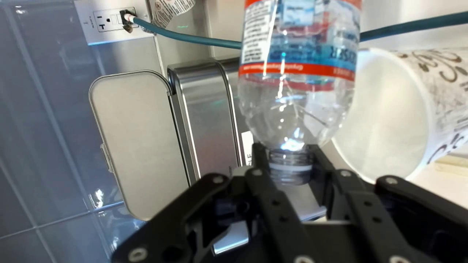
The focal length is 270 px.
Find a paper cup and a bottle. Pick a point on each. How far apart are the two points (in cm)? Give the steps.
Paper cup: pixel (405, 126), depth ≈ 15.1 cm
Bottle: pixel (301, 37), depth ≈ 13.4 cm
Offset across the image ≈ 7.7 cm
Depth offset = 15.1 - 13.4 = 1.7 cm
Total distance = √(offset across the image² + depth offset²) = √(7.7² + 1.7²) = 7.9 cm
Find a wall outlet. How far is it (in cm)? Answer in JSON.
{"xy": [98, 11], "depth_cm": 43.5}
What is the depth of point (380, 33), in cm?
23.3
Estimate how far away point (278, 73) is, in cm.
14.0
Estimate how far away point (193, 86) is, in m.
0.266
